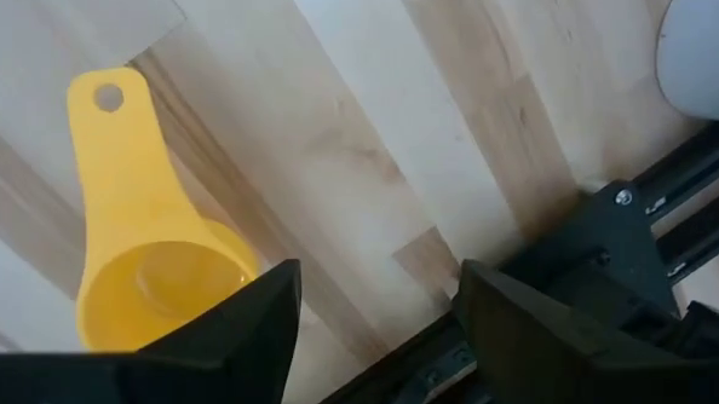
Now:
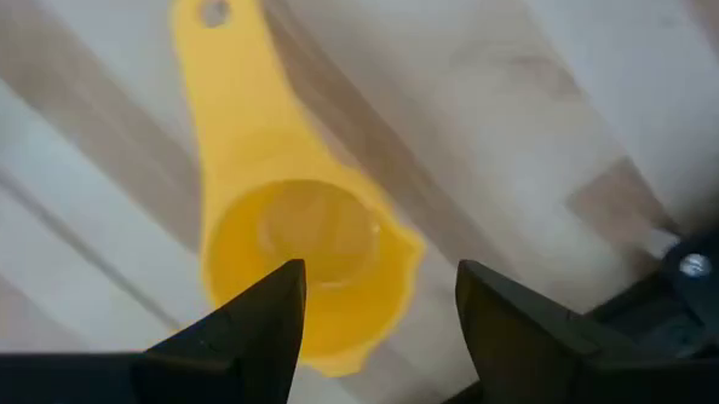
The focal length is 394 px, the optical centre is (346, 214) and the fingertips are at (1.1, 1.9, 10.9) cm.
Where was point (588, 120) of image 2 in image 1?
[409, 198]
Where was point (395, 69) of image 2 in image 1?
[268, 149]
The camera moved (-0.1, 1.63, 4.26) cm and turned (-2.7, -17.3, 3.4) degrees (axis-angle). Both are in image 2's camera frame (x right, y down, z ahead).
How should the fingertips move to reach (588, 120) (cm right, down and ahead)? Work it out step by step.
Same point in image 1: (409, 198)
Lens distortion: small
Corrected for the turn = (409, 198) rotated by (2.7, 17.3, -3.4) degrees = (540, 169)
Shift in y = 169 - 120 = 49 px
Pixels from centre = 169 - 214 = -45 px
Depth = (focal length * move down - pixels from centre * move ahead) / shift = (394 * 1.63 - (-45) * 4.26) / 49 = (642.22 - (-191.7)) / 49 = 833.92 / 49 = 17.0 cm
Right of the camera ≈ 10.6 cm
Down from the camera ≈ -4.1 cm
From the fingertips = (right, down, depth) - fingertips = (10.6, -4.1, 17.0) - (1.1, 1.9, 10.9) = (9.5, -6.0, 6.1) cm
Between the fingers? no
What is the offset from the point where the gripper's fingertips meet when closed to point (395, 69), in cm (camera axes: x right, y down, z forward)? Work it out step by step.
Same point in image 1: (268, 149)
Lens distortion: small
Corrected for the turn = (268, 149) rotated by (2.7, 17.3, -3.4) degrees = (384, 132)
Shift in y = 132 - 69 = 63 px
Pixels from centre = 132 - 214 = -82 px
Depth = (focal length * move down - pixels from centre * move ahead) / shift = (394 * 1.63 - (-82) * 4.26) / 63 = (642.22 - (-349.32)) / 63 = 991.54 / 63 = 15.7 cm
Right of the camera = (x - centre x) * depth / focal length = (395 - 346) * 15.7 / 394 = 2.0 cm
Down from the camera = (y - centre y) * depth / focal length = (69 - 214) * 15.7 / 394 = -5.8 cm
From the fingertips = (right, down, depth) - fingertips = (2.0, -5.8, 15.7) - (1.1, 1.9, 10.9) = (0.9, -7.7, 4.8) cm
Between the fingers? no
